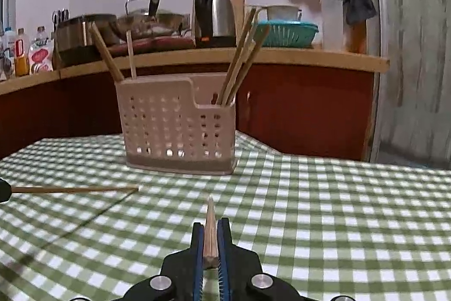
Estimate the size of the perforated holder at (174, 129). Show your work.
Physical span ≈ 14.6 cm
Opposite edges: (174, 74), (177, 171)
Span in the image = √((177 − 174)² + (171 − 74)²) = 97 px
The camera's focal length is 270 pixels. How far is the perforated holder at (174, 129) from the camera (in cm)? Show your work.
Distance = focal length × physical span / span in the image = 270 × 14.6 / 97 = 40.6 cm
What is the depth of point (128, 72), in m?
0.80
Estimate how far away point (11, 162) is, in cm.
49.5
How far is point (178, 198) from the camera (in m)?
0.34
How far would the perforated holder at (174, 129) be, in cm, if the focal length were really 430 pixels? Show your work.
Distance = focal length × physical span / span in the image = 430 × 14.6 / 97 = 64.7 cm
